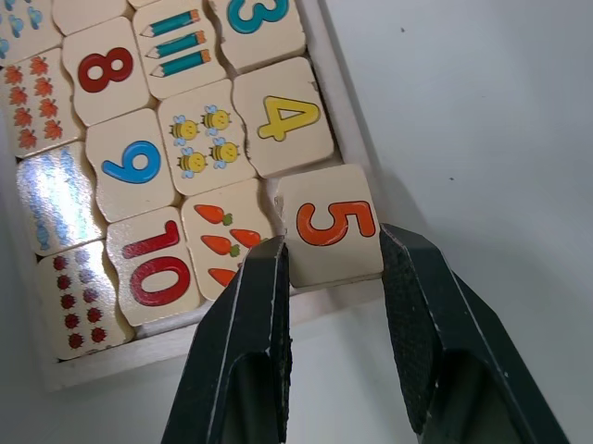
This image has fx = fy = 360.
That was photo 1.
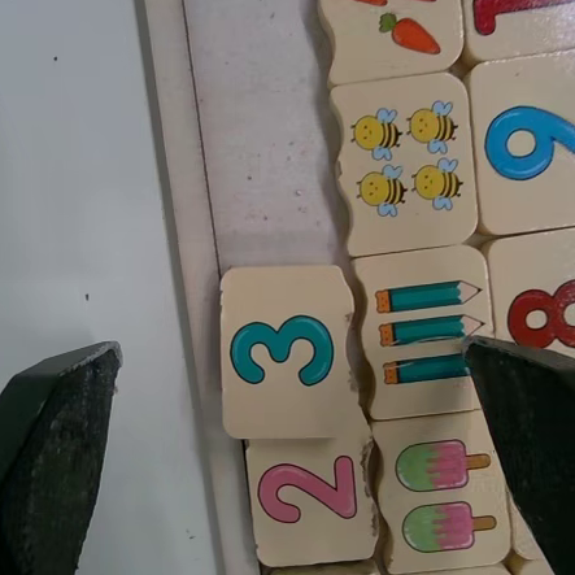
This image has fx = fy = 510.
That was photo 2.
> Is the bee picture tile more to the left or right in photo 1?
left
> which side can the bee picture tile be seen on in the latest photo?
right
